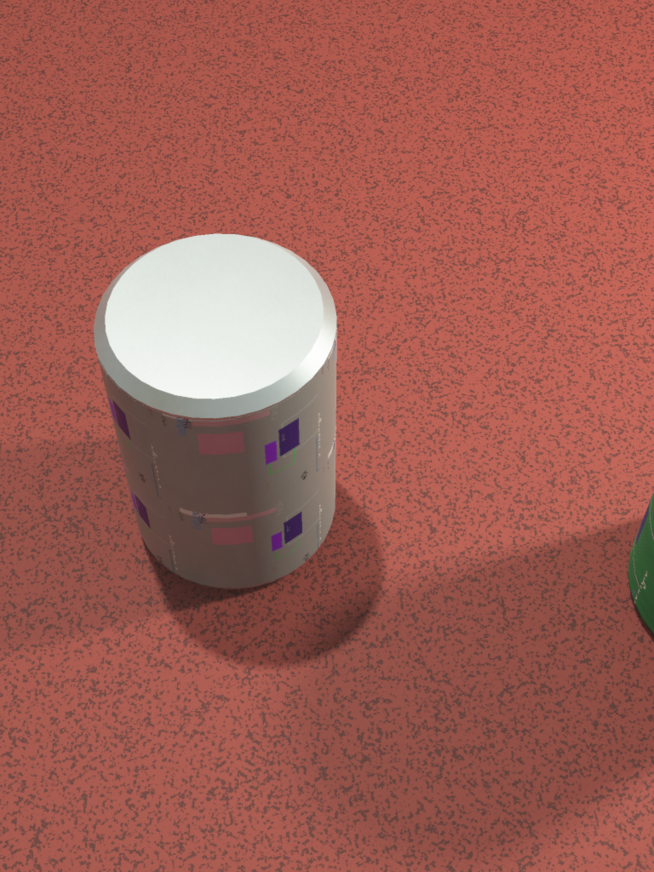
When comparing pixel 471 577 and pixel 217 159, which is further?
pixel 217 159

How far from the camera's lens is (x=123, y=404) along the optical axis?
14.54 inches

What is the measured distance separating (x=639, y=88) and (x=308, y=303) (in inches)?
12.05

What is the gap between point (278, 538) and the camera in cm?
41.9

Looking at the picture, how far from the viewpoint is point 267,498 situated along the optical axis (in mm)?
396

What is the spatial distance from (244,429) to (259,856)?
0.136 meters

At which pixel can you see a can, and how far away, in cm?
(224, 404), 35.5 cm

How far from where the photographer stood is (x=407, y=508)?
0.463m

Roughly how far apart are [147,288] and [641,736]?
21.8cm

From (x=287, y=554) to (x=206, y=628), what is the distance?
0.128 feet

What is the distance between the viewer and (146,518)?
424mm

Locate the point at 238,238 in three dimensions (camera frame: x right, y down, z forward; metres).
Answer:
(-0.028, -0.063, 0.392)

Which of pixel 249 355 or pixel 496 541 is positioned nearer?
pixel 249 355

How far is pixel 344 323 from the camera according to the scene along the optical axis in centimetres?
51.6

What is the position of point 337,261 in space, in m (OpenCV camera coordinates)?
(0.005, -0.076, 0.536)

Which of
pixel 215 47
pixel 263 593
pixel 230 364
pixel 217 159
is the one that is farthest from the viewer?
pixel 215 47

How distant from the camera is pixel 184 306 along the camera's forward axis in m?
0.375

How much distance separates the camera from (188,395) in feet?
1.166
